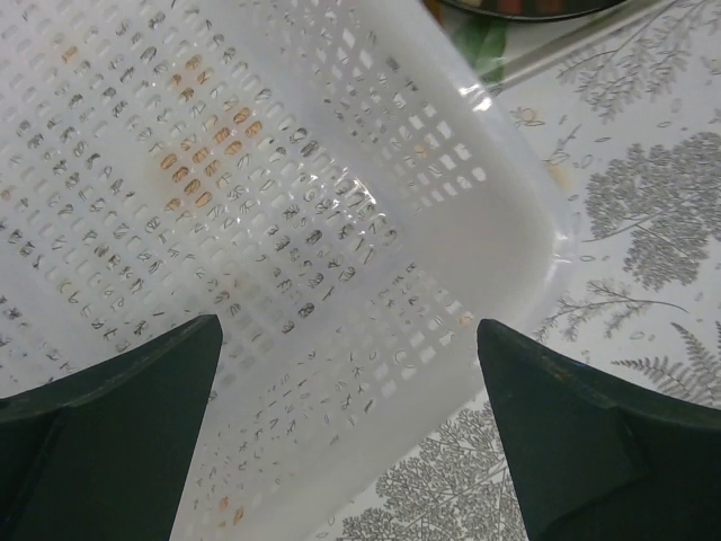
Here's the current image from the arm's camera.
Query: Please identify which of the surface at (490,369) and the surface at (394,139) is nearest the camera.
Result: the surface at (490,369)
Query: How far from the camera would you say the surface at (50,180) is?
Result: 9.9 inches
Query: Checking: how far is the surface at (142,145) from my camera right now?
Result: 9.9 inches
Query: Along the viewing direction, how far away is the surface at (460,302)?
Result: 10.3 inches
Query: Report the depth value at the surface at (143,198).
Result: 10.0 inches
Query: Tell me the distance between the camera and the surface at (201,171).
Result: 10.0 inches
